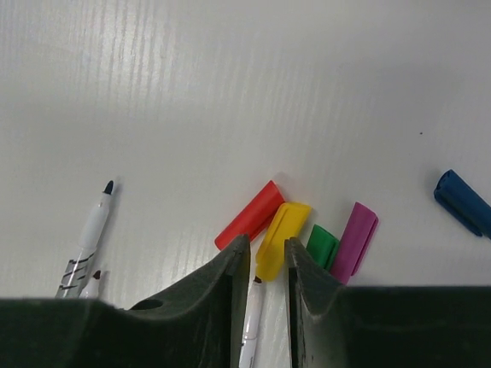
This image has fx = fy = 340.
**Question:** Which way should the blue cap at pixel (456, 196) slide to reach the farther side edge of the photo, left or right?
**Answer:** left

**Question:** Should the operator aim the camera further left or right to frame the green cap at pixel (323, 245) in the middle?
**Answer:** right

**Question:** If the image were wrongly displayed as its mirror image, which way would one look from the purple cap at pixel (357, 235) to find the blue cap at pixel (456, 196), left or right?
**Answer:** left

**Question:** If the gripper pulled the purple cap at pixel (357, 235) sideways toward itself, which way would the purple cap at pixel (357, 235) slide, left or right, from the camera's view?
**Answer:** left

